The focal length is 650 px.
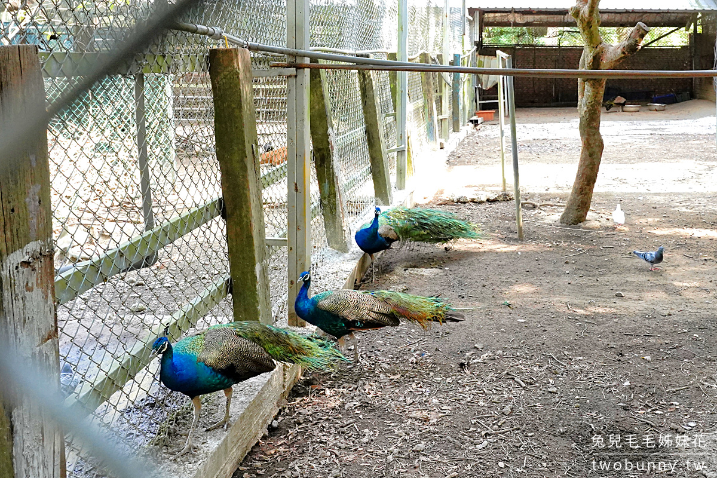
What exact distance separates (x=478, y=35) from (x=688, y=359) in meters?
20.5

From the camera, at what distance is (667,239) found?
21.3ft

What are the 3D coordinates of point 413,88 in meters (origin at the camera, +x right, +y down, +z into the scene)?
(0.85, -2.32, 10.07)

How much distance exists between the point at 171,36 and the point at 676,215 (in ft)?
22.0

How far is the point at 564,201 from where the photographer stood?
839 cm

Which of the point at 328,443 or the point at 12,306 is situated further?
the point at 328,443

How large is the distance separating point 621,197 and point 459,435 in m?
6.37

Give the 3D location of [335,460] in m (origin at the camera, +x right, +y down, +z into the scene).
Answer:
(-0.10, 0.98, 2.90)

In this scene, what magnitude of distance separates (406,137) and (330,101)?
260 centimetres

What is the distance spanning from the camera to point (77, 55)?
233 cm

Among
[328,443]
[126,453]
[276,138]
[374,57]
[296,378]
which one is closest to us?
[126,453]

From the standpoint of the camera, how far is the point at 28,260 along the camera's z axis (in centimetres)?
136

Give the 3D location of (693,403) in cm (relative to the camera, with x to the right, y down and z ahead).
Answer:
(166, 81, 323)

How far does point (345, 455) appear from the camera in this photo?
2941mm

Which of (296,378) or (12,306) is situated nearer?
(12,306)

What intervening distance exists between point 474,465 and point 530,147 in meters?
11.6

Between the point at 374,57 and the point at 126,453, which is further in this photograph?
the point at 374,57

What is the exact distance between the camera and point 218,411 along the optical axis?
2.83m

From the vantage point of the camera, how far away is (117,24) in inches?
91.7

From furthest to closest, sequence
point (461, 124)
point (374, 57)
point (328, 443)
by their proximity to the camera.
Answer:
point (461, 124) > point (374, 57) > point (328, 443)

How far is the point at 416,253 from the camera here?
6.30 metres

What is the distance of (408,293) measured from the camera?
5.06 m

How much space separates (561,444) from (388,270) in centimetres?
297
